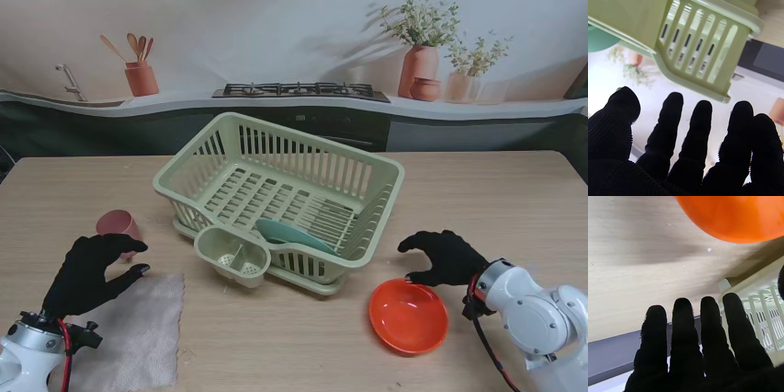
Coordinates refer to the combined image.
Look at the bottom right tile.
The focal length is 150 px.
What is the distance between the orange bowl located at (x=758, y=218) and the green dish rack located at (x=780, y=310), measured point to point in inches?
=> Around 5.6 in, point to point.
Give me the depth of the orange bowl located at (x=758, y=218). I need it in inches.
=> About 4.6 in.
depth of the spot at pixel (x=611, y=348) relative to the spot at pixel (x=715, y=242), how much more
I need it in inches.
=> I'd say 11.8 in.
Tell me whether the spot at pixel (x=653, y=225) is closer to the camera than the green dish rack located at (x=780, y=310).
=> yep
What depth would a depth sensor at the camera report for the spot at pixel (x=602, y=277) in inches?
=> Somewhere near 8.0 in.
